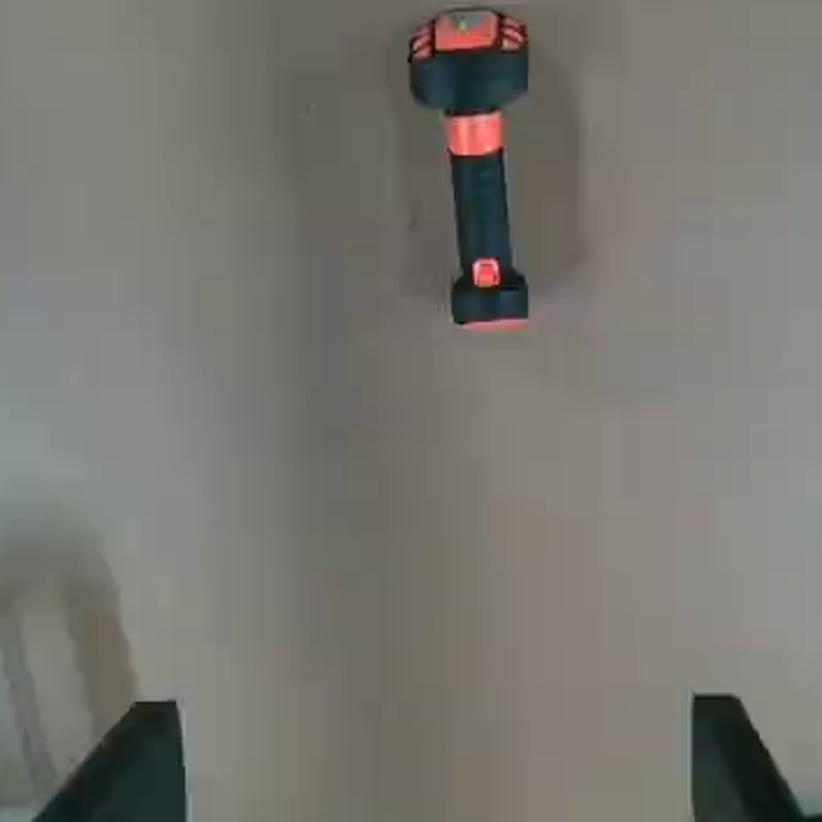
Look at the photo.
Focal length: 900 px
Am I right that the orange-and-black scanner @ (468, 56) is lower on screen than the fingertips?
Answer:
no
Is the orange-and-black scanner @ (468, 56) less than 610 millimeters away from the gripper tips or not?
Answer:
yes
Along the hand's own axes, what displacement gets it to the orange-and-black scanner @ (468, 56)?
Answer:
left by 7 millimeters; up by 198 millimeters; forward by 362 millimeters
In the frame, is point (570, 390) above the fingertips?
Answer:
yes
